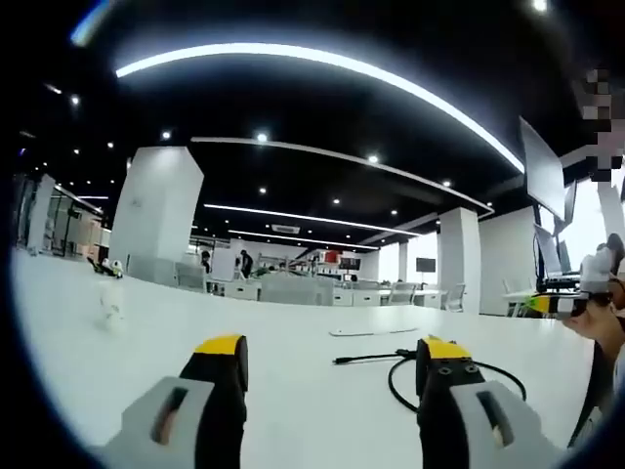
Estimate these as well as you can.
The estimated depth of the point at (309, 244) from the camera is 571.9 cm.
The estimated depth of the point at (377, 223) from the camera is 607.0 cm.
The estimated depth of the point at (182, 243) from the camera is 264.6 cm.
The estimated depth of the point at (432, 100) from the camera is 144.8 cm.
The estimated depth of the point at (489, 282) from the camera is 403.6 cm.
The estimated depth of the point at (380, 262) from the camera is 607.9 cm.
